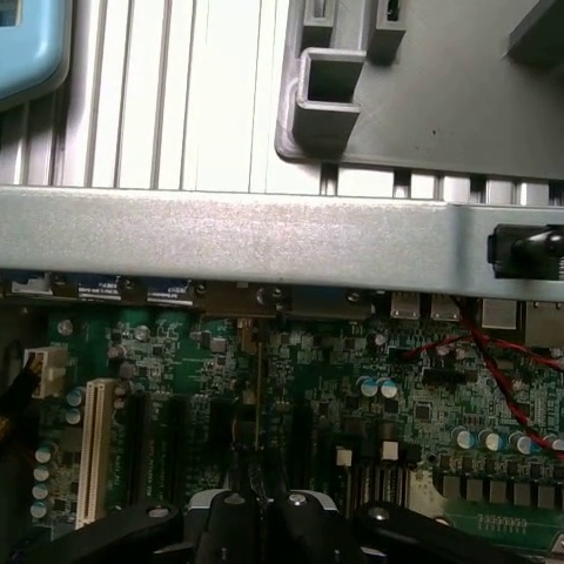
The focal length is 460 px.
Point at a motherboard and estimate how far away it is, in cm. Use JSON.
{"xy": [367, 422], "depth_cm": 22.6}
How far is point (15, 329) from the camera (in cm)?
23.0
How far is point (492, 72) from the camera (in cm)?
24.5
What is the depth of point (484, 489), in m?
0.215
